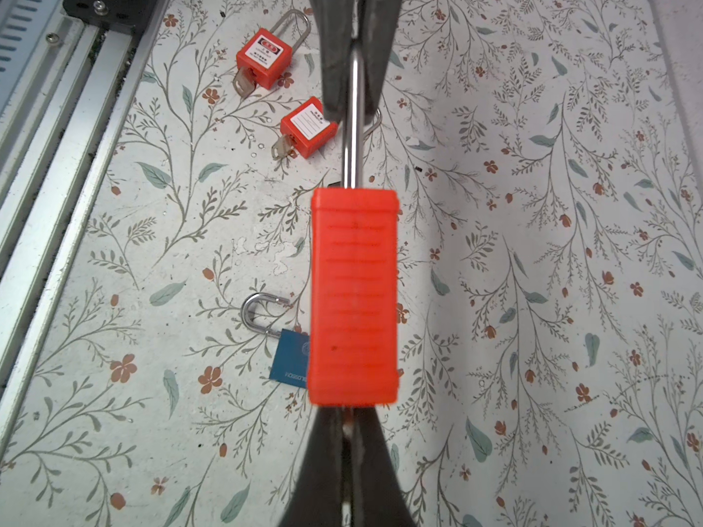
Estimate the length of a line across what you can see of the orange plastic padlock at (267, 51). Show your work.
Real size ≈ 4.5 cm
Edges: (250, 39), (287, 66)
Apparent size = sqrt((287 - 250)^2 + (66 - 39)^2) = 46 px
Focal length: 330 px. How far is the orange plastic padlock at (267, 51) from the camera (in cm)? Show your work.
Depth = focal length * real size / apparent size = 330 * 4.5 / 46 = 32.3 cm
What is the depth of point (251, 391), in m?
0.265
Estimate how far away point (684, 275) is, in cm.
40.6
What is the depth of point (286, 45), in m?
0.346
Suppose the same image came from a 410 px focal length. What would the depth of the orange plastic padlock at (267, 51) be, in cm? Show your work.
Depth = focal length * real size / apparent size = 410 * 4.5 / 46 = 40.1 cm
